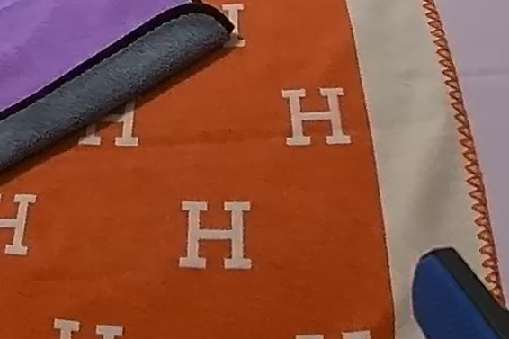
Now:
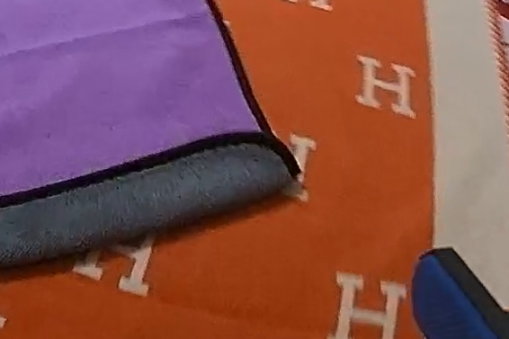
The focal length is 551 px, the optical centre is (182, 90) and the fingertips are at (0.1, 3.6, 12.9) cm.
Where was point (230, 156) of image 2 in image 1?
[175, 27]
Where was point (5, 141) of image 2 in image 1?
[6, 73]
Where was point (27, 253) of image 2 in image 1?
[40, 139]
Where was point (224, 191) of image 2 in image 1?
[177, 54]
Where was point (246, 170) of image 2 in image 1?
[189, 34]
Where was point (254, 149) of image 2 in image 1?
[192, 17]
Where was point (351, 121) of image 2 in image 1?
out of view
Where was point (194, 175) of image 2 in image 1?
[151, 48]
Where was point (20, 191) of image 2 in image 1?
[25, 98]
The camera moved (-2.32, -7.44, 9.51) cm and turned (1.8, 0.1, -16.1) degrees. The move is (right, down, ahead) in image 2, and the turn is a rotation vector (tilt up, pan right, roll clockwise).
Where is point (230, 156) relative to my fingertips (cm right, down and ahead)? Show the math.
Same point in image 1: (175, 27)
Lens distortion: small
With the camera's turn undone = (175, 27) rotated by (-1.8, -0.1, 16.1) degrees = (189, 45)
Shift in y = 45 - 156 = -111 px
Pixels from centre = 45 - 90 = -45 px
Depth = (focal length * move down - pixels from centre * move ahead) / shift = (551 * (-7.44) - (-45) * 9.51) / (-111) = (-4099.44 - (-427.95)) / (-111) = -3671.49 / (-111) = 33.1 cm
Right of the camera = (x - centre x) * depth / focal length = (230 - 182) * 33.1 / 551 = 2.9 cm
Down from the camera = (y - centre y) * depth / focal length = (156 - 90) * 33.1 / 551 = 4.0 cm
Offset = (right, down, depth) - fingertips = (2.9, 4.0, 33.1) - (0.1, 3.6, 12.9) = (2.8, 0.4, 20.2) cm
Between the fingers? no
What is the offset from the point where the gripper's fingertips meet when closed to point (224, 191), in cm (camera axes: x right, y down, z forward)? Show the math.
Same point in image 1: (177, 54)
Lens distortion: small
With the camera's turn undone = (177, 54) rotated by (-1.8, -0.1, 16.1) degrees = (184, 71)
Shift in y = 71 - 191 = -120 px
Pixels from centre = 71 - 90 = -19 px
Depth = (focal length * move down - pixels from centre * move ahead) / shift = (551 * (-7.44) - (-19) * 9.51) / (-120) = (-4099.44 - (-180.69)) / (-120) = -3918.75 / (-120) = 32.7 cm
Right of the camera = (x - centre x) * depth / focal length = (224 - 182) * 32.7 / 551 = 2.5 cm
Down from the camera = (y - centre y) * depth / focal length = (191 - 90) * 32.7 / 551 = 6.0 cm
Offset = (right, down, depth) - fingertips = (2.5, 6.0, 32.7) - (0.1, 3.6, 12.9) = (2.4, 2.4, 19.8) cm
Between the fingers? no
